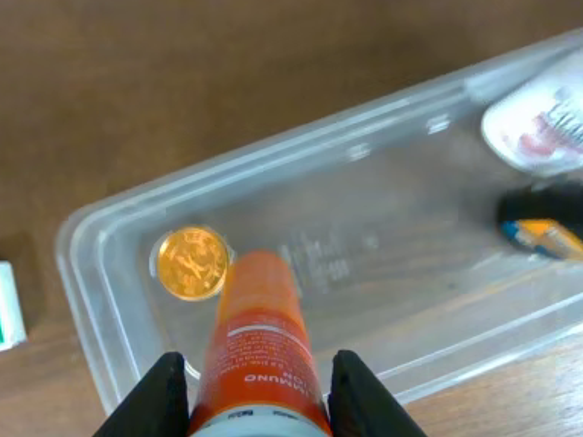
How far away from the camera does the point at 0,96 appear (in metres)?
0.326

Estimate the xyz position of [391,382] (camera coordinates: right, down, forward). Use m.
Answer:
(0.065, 0.108, 0.331)

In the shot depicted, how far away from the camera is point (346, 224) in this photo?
0.337 m

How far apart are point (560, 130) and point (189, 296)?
22.2cm

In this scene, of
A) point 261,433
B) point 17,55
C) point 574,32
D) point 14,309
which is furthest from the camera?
point 574,32

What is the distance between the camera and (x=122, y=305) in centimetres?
32.1

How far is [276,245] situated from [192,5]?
0.179 metres

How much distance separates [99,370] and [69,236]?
2.65 inches

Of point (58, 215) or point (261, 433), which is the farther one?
point (58, 215)

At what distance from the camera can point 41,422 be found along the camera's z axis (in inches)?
12.28

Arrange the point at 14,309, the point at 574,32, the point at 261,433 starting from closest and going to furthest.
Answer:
1. the point at 261,433
2. the point at 14,309
3. the point at 574,32

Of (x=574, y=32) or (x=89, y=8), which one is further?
(x=574, y=32)

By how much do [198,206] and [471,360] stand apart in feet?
0.682

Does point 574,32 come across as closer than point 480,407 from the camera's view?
No

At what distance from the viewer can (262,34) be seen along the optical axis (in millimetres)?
343

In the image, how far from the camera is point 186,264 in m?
0.273

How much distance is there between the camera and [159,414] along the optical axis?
0.232ft

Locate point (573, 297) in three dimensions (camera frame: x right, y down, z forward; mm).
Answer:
(189, 53, 344)

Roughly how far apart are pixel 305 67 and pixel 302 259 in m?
0.133

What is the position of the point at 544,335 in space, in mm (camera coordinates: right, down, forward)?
(168, 78, 340)

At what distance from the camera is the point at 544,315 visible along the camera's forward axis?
13.45 inches

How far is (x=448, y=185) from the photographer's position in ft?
1.127

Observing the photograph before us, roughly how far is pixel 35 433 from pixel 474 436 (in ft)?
0.933
